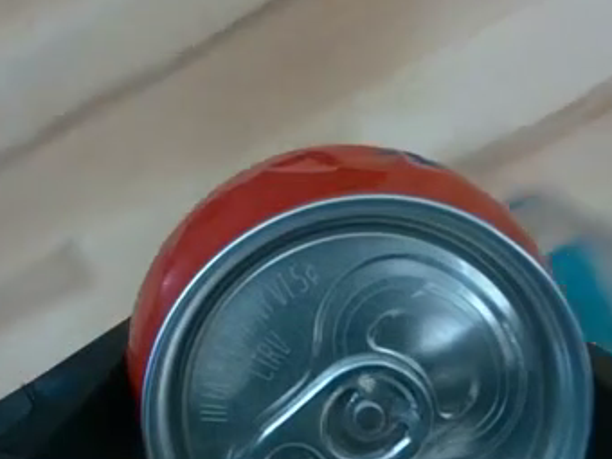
(1) Give me the range from the camera to pixel 314,38. Answer in cm. Tell me briefly.
Solution: Its depth is about 24.2 cm.
(2) Work out how far pixel 359,159 is from the camera's viewpoint. Answer in cm. Tell me briefly.
Solution: About 8.4 cm from the camera.
(3) Work out how far pixel 441,342 is from pixel 386,317. Answer in cm. Tell me briefly.
Solution: Roughly 0.8 cm.
(4) What's the range from the camera to pixel 441,342? Answer in cm. Tell me briefly.
Solution: It's about 7.9 cm away.
